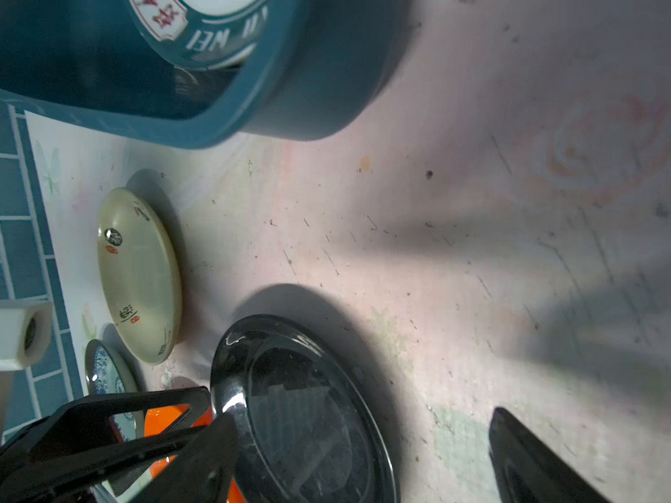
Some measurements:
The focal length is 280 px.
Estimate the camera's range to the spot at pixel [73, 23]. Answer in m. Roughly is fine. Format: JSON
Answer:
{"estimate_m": 0.27}
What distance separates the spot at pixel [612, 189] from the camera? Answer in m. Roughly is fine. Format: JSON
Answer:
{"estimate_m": 0.08}
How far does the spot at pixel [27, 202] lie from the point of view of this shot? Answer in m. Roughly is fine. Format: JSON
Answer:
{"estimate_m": 0.50}
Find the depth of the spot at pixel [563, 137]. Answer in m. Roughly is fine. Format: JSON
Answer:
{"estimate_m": 0.09}
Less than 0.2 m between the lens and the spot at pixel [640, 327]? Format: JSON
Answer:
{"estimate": true}
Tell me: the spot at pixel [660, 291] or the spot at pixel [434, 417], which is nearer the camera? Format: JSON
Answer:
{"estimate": "spot at pixel [660, 291]"}
